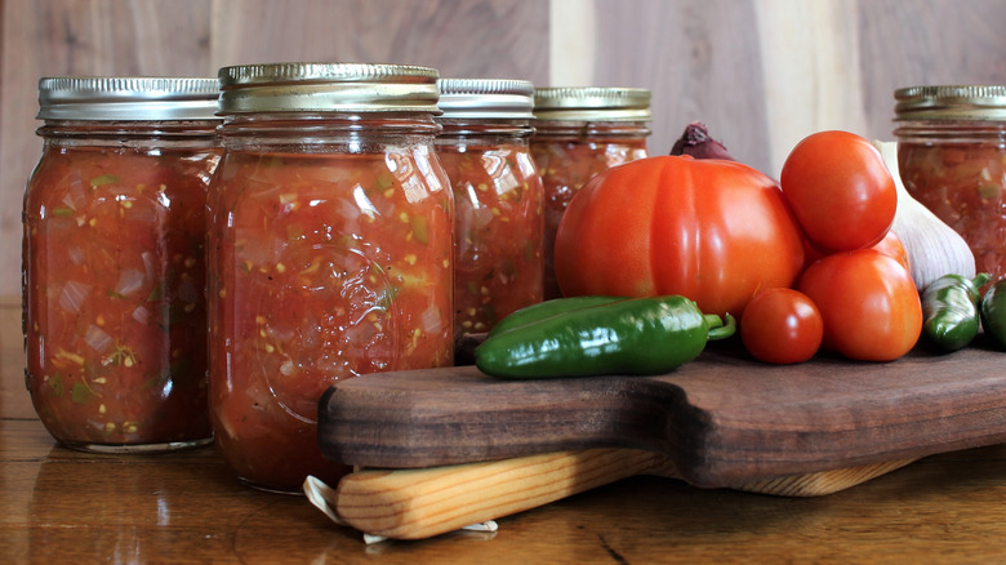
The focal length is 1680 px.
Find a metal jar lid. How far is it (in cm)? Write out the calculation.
Position in the image: (326, 87)
Edge pixels: (221, 87), (435, 87)
Size in pixels = 435 − 221 = 214 px
Physical size ≈ 7.0 cm
Distance from the camera = focal length × physical size ÷ size in pixels = 1680 × 7.0 ÷ 214 = 55.0 cm
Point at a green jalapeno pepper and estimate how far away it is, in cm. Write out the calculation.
Position in the image: (604, 339)
Edge pixels: (475, 357), (735, 324)
Size in pixels = √((735 − 475)² + (357 − 324)²) = 262 px
Physical size ≈ 8.6 cm
Distance from the camera = focal length × physical size ÷ size in pixels = 1680 × 8.6 ÷ 262 = 55.1 cm
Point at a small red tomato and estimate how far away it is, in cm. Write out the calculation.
Position in the image: (864, 305)
Edge pixels: (818, 261), (911, 347)
Size in pixels = √((911 − 818)² + (347 − 261)²) = 127 px
Physical size ≈ 4.5 cm
Distance from the camera = focal length × physical size ÷ size in pixels = 1680 × 4.5 ÷ 127 = 59.5 cm
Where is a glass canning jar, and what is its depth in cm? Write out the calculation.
Position in the image: (321, 253)
Edge pixels: (279, 489), (356, 63)
Size in pixels = √((356 − 279)² + (489 − 63)²) = 433 px
Physical size ≈ 14.3 cm
Distance from the camera = focal length × physical size ÷ size in pixels = 1680 × 14.3 ÷ 433 = 55.5 cm
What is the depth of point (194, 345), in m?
0.619
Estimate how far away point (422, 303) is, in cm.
57.0
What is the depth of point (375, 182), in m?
0.560
